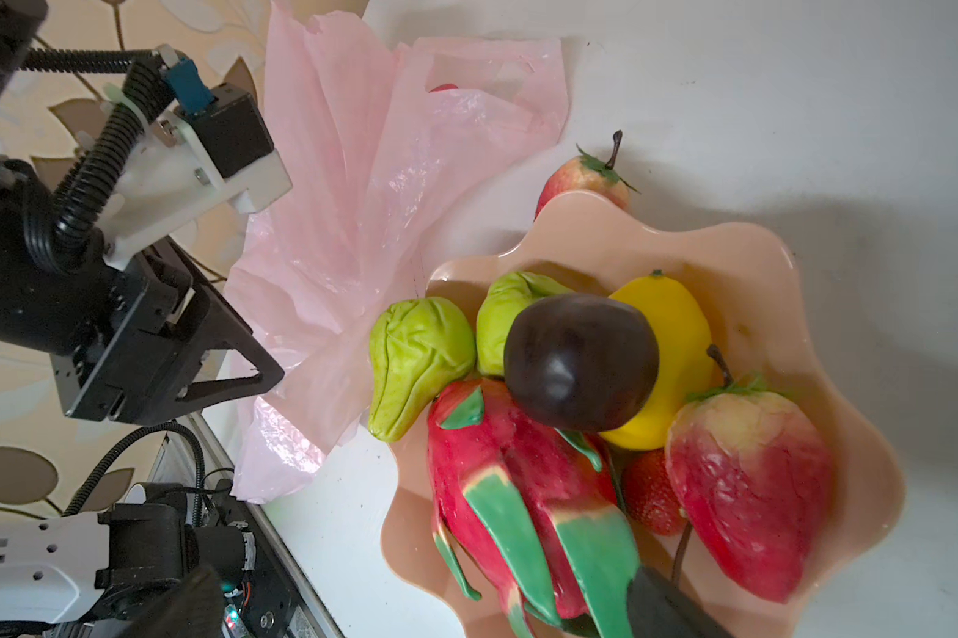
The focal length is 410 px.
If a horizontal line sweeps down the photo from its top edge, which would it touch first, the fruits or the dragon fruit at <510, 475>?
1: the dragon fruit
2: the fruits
2: the fruits
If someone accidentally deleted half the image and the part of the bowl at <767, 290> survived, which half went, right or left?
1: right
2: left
2: left
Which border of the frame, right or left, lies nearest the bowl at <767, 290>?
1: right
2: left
1: right
